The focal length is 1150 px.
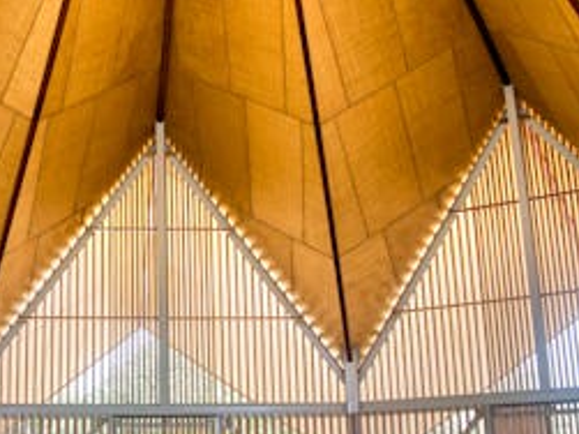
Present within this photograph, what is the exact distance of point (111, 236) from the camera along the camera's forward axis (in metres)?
20.7

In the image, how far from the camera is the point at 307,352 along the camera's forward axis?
20.6 metres

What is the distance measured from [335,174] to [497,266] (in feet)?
10.0

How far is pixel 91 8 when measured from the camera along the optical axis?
17.7 metres

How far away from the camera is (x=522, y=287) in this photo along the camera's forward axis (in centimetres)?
1949

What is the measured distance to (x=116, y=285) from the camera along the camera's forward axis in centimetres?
2049

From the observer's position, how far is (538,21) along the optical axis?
56.5 feet

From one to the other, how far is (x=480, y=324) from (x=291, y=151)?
13.9ft

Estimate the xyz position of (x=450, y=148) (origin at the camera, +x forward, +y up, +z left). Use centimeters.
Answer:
(1988, 116, -269)

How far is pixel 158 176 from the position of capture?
68.7 feet

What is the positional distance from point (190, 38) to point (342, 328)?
5734 mm

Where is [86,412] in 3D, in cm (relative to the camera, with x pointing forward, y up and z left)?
(1974, -336, 350)

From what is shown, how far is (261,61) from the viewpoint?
1901cm

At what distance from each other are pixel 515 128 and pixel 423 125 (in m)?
1.59

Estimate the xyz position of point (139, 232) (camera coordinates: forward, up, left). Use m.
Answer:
(20.75, -0.28, 2.72)

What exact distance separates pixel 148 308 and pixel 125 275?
71cm

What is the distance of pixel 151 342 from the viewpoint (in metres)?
20.4

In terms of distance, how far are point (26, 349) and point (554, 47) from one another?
10.0 m
